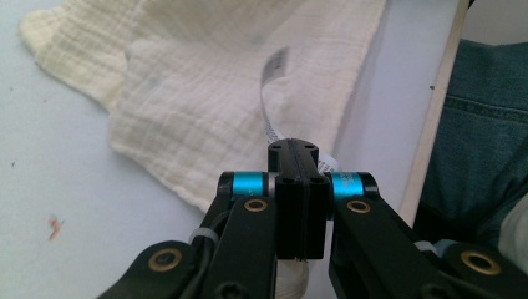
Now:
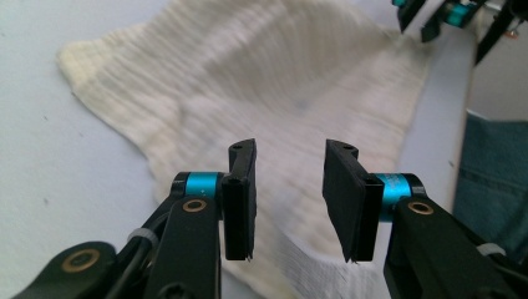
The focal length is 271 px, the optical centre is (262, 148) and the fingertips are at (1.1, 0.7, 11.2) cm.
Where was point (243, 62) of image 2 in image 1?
[190, 2]
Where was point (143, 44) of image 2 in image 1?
[97, 1]
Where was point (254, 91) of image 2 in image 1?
[204, 30]
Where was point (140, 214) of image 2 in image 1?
[101, 166]
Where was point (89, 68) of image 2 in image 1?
[49, 35]
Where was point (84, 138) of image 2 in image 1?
[47, 103]
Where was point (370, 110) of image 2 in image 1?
[331, 32]
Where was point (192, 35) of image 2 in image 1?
out of view
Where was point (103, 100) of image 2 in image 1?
[63, 63]
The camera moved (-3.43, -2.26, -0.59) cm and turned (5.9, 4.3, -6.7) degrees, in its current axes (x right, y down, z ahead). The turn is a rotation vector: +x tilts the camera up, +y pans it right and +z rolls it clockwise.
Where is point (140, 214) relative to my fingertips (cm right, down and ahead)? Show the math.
Same point in image 1: (101, 166)
Lens distortion: small
With the camera's turn undone = (101, 166) rotated by (-5.9, -4.3, 6.7) degrees = (68, 174)
Parallax in x = 68 − 140 = -72 px
Pixels from centre = 68 − 262 = -194 px
Depth = (focal length × move right − pixels from centre × move ahead) / parallax = (271 × (-3.43) − (-194) × (-0.59)) / (-72) = (-929.53 − 114.46) / (-72) = -1043.99 / (-72) = 14.5 cm
Right of the camera = (x − centre x) × depth / focal length = (140 − 262) × 14.5 / 271 = -6.5 cm
Down from the camera = (y − centre y) × depth / focal length = (214 − 148) × 14.5 / 271 = 3.5 cm
From the fingertips = (right, down, depth) − fingertips = (-6.5, 3.5, 14.5) − (1.1, 0.7, 11.2) = (-7.6, 2.8, 3.3) cm
Would the fingertips close on that exact spot? no
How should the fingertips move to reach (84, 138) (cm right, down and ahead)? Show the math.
Same point in image 1: (47, 103)
Lens distortion: small
With the camera's turn undone = (47, 103) rotated by (-5.9, -4.3, 6.7) degrees = (21, 102)
Parallax in x = 21 − 84 = -63 px
Pixels from centre = 21 − 262 = -241 px
Depth = (focal length × move right − pixels from centre × move ahead) / parallax = (271 × (-3.43) − (-241) × (-0.59)) / (-63) = (-929.53 − 142.19) / (-63) = -1071.72 / (-63) = 17.0 cm
Right of the camera = (x − centre x) × depth / focal length = (84 − 262) × 17.0 / 271 = -11.2 cm
Down from the camera = (y − centre y) × depth / focal length = (138 − 148) × 17.0 / 271 = -0.6 cm
From the fingertips = (right, down, depth) − fingertips = (-11.2, -0.6, 17.0) − (1.1, 0.7, 11.2) = (-12.3, -1.3, 5.8) cm
Would the fingertips close on that exact spot? no
